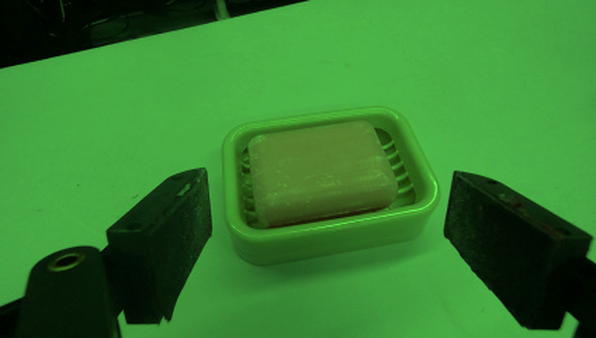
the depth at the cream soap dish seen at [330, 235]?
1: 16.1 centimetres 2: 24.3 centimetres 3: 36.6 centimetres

1: 16.1 centimetres

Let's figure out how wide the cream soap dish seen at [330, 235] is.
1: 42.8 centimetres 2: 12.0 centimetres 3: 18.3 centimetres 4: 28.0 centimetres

2: 12.0 centimetres

